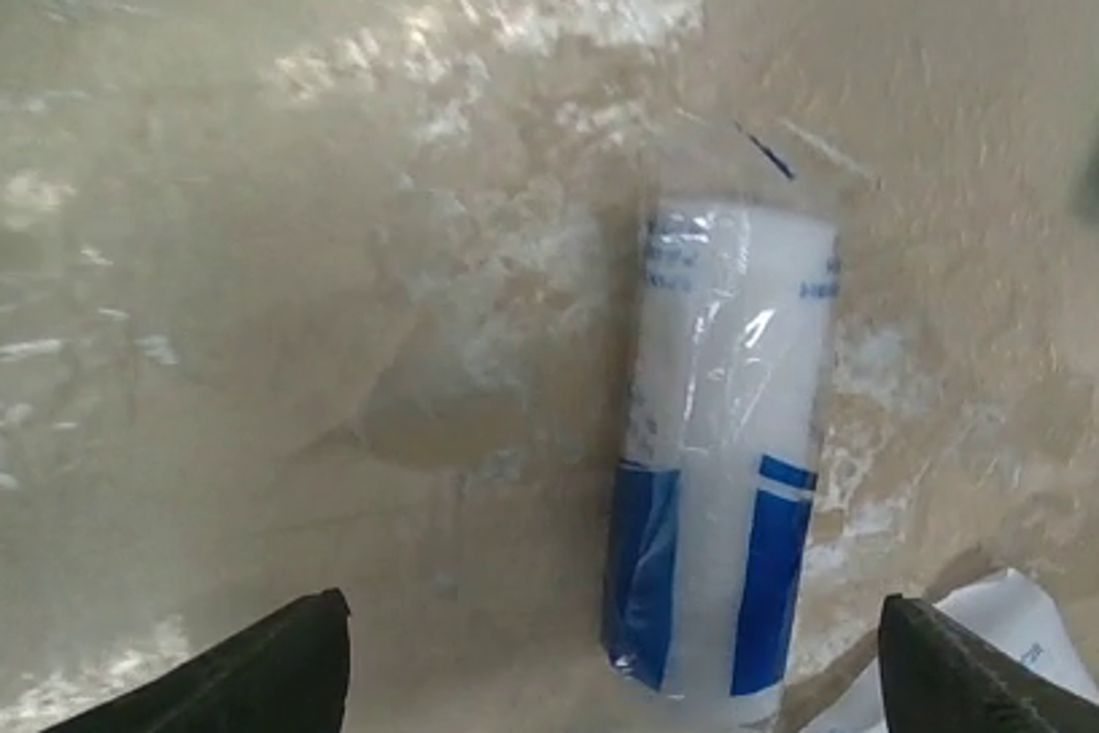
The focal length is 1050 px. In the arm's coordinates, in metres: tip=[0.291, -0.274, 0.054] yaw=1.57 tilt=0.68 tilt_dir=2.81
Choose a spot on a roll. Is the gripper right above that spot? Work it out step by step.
Roll: at (720, 478)
Spot straight below the gripper: (563, 540)
Gap right in the image ~ 0.019 m
Gap up in the image ~ 0.017 m
Image right, in the arm's axes = (cos(yaw), sin(yaw)) = (cos(1.57), sin(1.57)) = (0.001, 1.000)
Image up, in the arm's axes = (-sin(yaw), cos(yaw)) = (-1.000, 0.001)
Move = gap right * image right + gap up * image up = 0.019 * (0.001, 1.000) + 0.017 * (-1.000, 0.001) = (-0.017, 0.019) m
New position = tip + move = (0.291, -0.274) + (-0.017, 0.019) = (0.274, -0.255) m
Distance to move = sqrt((-0.017)**2 + 0.019**2) = 0.025 m
Lined up (within 0.02 m)? 0.025 >= 0.02, so no
